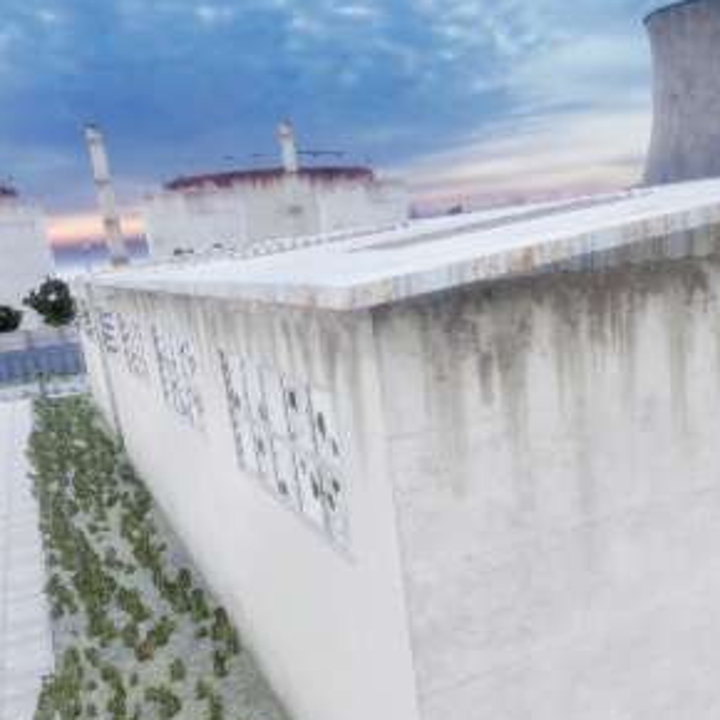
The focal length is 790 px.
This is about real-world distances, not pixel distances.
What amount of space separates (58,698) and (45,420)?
116 ft

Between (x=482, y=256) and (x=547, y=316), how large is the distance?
1358mm

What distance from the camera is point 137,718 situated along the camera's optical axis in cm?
1540

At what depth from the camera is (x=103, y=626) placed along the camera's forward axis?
19.5 m

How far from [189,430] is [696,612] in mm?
12453

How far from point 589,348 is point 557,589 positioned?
8.63ft

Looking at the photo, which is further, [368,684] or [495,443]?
[368,684]

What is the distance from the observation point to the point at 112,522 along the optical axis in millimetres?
28506

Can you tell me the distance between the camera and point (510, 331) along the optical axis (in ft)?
25.4

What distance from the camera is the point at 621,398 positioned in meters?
8.30

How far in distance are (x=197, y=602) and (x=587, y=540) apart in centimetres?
1429

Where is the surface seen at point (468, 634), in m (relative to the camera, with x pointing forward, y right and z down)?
(7.86, 1.13, 2.85)

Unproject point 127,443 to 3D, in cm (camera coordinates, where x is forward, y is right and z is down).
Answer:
(3617, -985, 386)

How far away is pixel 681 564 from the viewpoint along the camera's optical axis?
349 inches

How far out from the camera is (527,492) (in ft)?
26.2

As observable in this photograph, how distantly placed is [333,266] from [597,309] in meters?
3.11

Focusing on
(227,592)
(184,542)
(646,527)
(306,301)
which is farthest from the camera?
(184,542)

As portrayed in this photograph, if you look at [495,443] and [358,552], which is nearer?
[495,443]

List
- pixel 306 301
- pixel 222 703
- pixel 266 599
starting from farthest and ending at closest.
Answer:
pixel 222 703
pixel 266 599
pixel 306 301

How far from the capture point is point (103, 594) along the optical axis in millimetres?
21193

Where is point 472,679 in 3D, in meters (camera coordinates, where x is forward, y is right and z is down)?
(7.93, 1.19, 3.38)

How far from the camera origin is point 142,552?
80.1 ft

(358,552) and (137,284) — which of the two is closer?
(358,552)
